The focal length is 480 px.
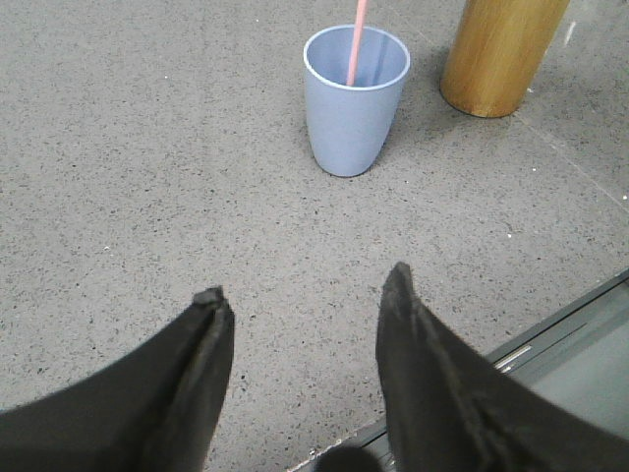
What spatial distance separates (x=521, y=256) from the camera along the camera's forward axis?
1.238 feet

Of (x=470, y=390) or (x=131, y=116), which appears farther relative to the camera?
(x=131, y=116)

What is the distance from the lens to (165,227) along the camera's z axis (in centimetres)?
38.2

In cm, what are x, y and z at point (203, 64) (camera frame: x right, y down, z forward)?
(-11.8, -15.8, 51.1)

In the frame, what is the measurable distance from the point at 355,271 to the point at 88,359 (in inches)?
7.51

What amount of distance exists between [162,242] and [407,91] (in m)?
0.285

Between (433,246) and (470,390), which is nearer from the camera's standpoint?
(470,390)

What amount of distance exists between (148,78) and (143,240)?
202 mm

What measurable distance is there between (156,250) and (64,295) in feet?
0.226

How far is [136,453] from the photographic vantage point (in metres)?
0.065

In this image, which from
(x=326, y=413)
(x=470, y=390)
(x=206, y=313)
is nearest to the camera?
(x=470, y=390)

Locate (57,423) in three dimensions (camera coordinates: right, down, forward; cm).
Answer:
(-3.4, 2.7, 6.4)

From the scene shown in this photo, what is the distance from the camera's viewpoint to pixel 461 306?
34.9cm

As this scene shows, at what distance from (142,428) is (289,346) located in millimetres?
267

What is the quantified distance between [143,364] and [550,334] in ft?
1.100

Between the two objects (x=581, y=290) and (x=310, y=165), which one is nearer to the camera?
(x=581, y=290)

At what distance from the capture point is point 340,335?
332mm

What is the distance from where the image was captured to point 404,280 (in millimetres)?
113

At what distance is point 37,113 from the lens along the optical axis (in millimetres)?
456

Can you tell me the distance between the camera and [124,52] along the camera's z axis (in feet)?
1.698

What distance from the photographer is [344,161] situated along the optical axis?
0.397 metres

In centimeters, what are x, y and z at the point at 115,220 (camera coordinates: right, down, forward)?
(-15.9, 0.5, 38.5)

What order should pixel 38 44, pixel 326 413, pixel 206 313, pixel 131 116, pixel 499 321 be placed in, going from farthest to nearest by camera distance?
1. pixel 38 44
2. pixel 131 116
3. pixel 499 321
4. pixel 326 413
5. pixel 206 313
